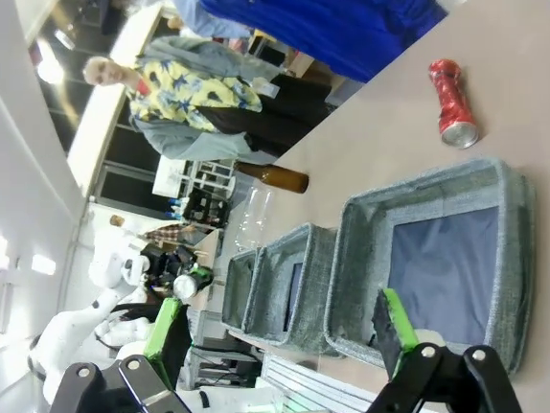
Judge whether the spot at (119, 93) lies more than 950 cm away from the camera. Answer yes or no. No
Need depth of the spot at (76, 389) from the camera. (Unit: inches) Roughly 3.1 in
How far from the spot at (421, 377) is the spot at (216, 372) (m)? Roughly 2.728 m
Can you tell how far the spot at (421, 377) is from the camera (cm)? Roughly 8.7 cm
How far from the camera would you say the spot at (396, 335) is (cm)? Roughly 11.1 cm
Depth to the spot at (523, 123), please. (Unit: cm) Roughly 33.3 cm
